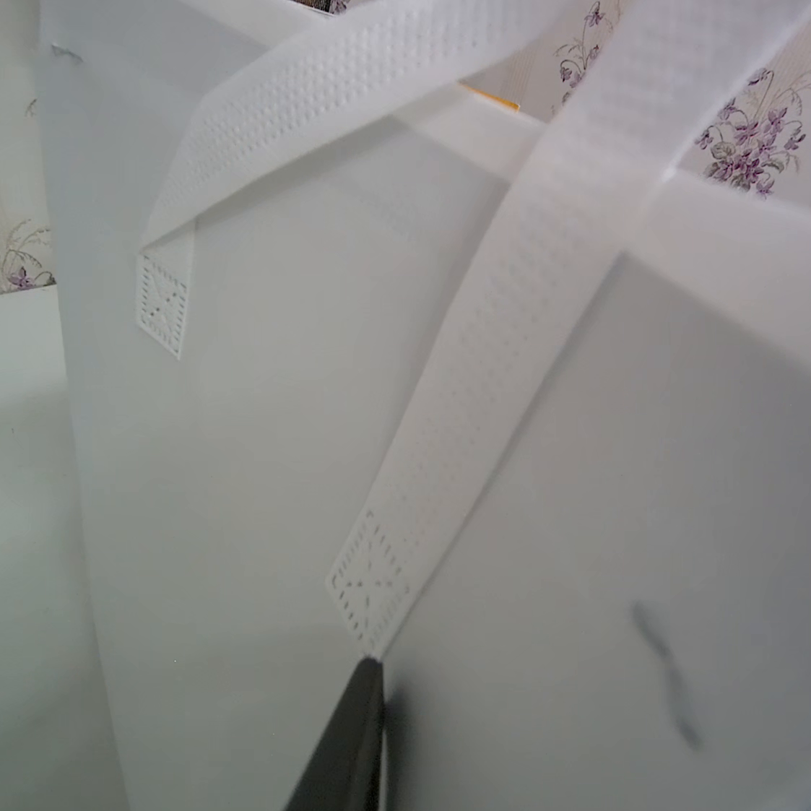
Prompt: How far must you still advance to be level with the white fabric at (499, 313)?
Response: Roughly 7 mm.

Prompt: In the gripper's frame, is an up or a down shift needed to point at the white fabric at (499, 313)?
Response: Up.

